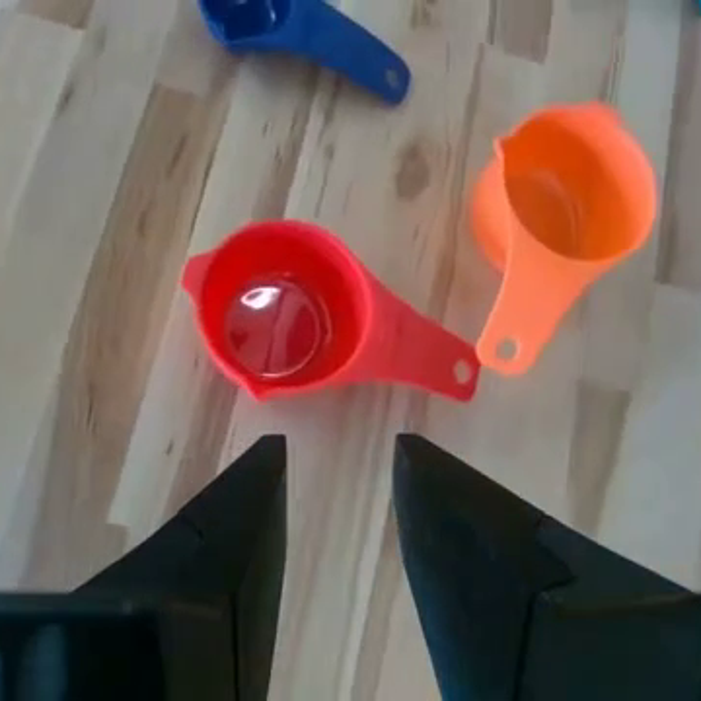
> Tell me how much farther the gripper must advance to line up with the red plastic measuring cup @ x=291, y=326. Measure in cm. Answer in a sentence.
Along the tool axis, the red plastic measuring cup @ x=291, y=326 sits beyond the tool tip by 18.7 centimetres.
> Tell me how much farther the gripper must advance to line up with the orange plastic cup @ x=563, y=191. Measure in cm. Answer in a sentence.
Along the tool axis, the orange plastic cup @ x=563, y=191 sits beyond the tool tip by 27.2 centimetres.
> What left/right and up/down correction puts the orange plastic cup @ x=563, y=191 dead ahead of the jaws in cm? Answer in a sentence.
Pointing the fingers straight at the orange plastic cup @ x=563, y=191 calls for a shift of 14.5 centimetres right and 2.1 centimetres up.
> Does the red plastic measuring cup @ x=291, y=326 appear on the right-hand side relative to the gripper?
no
